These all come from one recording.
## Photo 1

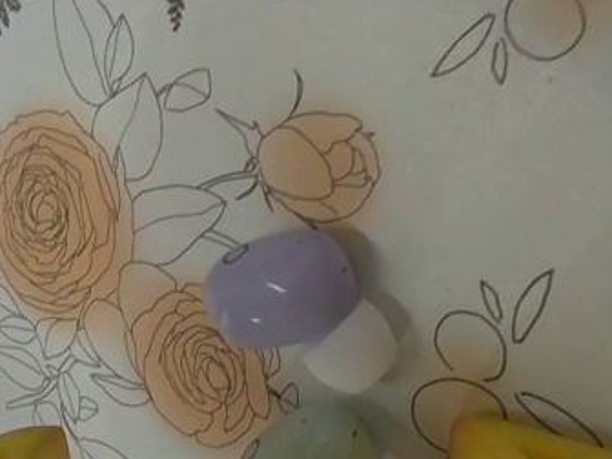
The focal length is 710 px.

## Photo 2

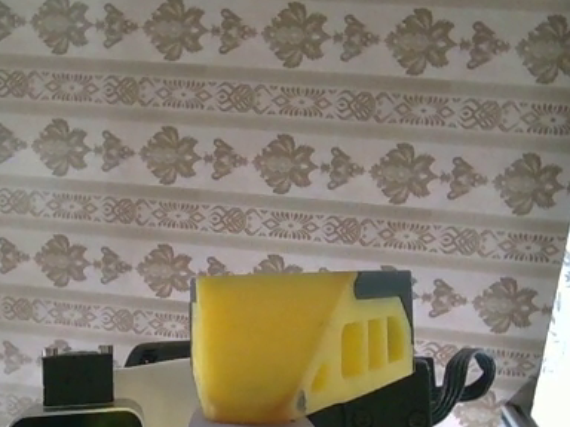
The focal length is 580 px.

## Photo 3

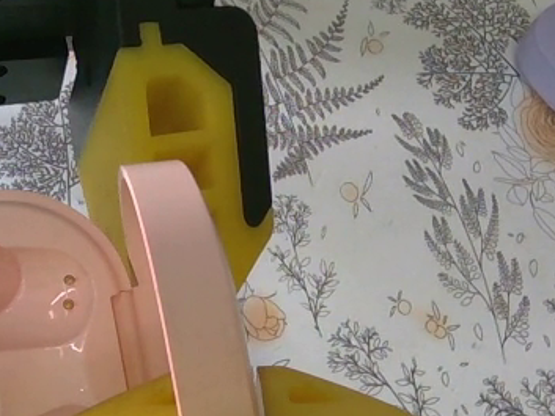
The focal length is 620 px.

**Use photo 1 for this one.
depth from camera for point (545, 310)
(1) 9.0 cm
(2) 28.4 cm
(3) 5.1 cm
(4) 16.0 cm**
1

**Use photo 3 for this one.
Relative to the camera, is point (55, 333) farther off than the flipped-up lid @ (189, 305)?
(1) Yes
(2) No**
1

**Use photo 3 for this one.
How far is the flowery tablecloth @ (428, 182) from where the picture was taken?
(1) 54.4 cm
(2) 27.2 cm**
2

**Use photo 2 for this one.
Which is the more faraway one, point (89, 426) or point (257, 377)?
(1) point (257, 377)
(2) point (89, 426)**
2

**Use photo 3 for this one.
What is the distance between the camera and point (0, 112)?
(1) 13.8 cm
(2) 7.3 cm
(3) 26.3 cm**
3

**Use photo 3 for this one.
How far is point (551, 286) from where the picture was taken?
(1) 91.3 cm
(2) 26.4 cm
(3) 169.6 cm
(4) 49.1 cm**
2

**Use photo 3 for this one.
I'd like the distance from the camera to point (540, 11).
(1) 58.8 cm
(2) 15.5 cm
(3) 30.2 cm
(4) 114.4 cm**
3

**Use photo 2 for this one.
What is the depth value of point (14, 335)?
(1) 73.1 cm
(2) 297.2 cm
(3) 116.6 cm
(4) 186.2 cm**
1

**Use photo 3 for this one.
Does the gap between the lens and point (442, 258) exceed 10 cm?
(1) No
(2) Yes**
2

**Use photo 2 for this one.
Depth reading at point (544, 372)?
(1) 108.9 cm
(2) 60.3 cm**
2

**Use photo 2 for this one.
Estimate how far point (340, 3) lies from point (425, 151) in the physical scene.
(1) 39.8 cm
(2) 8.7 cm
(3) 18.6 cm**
3

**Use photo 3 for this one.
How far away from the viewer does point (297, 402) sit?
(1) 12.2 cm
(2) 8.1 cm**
2

